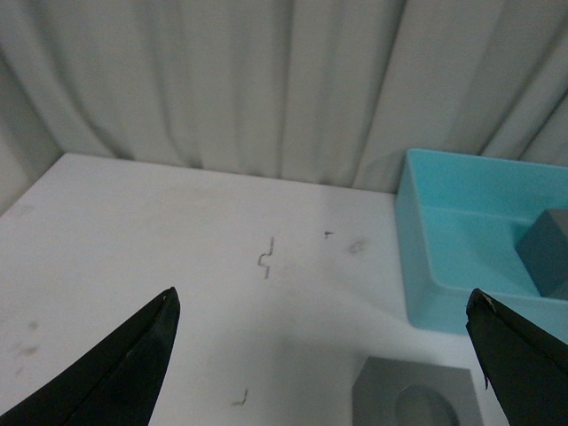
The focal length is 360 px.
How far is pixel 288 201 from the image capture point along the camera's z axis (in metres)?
0.55

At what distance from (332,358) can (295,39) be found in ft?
1.17

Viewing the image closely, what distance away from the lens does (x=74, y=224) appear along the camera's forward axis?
1.665 ft

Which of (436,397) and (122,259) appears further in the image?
(122,259)

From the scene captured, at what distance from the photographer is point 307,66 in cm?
42.3

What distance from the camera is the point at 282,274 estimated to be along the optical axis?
45.9 cm

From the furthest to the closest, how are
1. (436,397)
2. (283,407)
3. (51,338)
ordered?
(51,338) > (283,407) > (436,397)

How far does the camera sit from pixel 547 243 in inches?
17.50

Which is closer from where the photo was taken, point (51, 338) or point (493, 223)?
point (51, 338)

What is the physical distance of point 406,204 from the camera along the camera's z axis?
1.565ft

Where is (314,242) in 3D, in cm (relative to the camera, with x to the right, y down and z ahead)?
(4.3, 3.4, 49.8)

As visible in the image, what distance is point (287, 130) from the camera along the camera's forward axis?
50.0cm

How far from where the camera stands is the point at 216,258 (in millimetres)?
474

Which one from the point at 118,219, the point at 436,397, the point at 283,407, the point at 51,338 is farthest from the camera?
the point at 118,219

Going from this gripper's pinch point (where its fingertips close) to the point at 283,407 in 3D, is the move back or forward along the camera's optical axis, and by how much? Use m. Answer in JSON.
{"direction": "forward", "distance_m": 0.246}

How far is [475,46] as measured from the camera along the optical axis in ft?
1.26

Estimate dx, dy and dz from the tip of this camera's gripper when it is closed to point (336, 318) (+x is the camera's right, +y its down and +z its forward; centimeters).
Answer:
(5.4, 9.7, 31.8)

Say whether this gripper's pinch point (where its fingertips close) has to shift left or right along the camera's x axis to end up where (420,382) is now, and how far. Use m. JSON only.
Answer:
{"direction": "right", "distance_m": 0.104}

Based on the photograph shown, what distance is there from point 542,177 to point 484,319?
0.51 m

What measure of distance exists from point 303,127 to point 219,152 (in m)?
0.14

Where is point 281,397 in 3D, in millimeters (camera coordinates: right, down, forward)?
(-2, 180, 355)

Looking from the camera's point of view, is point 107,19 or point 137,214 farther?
point 137,214

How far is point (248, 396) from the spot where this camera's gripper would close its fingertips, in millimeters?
301

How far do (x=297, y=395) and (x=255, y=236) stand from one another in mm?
218

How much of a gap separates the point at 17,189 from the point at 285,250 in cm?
43.0

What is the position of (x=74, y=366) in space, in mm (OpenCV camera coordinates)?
(-42, 29, 70)

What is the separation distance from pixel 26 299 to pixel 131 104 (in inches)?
11.31
